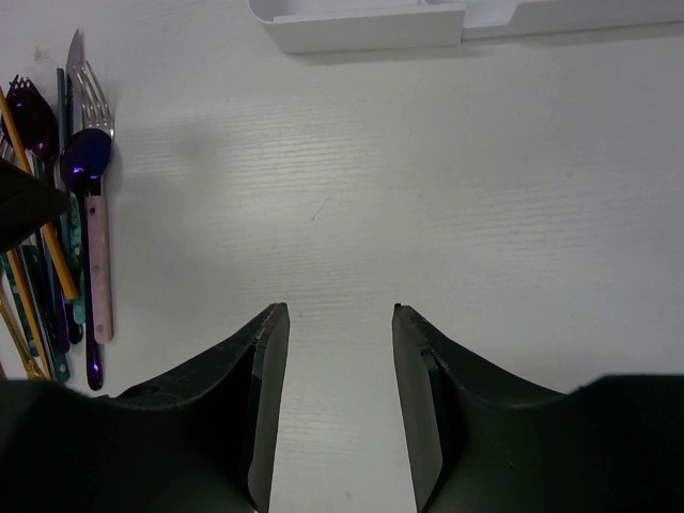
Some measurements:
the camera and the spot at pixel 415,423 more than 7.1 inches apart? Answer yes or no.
No.
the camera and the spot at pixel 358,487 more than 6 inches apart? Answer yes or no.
Yes.
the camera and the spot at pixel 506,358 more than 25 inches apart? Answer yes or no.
No.
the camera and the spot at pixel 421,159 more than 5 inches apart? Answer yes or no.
Yes.
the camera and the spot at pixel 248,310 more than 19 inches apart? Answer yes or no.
No.
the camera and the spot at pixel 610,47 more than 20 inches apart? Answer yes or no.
No.
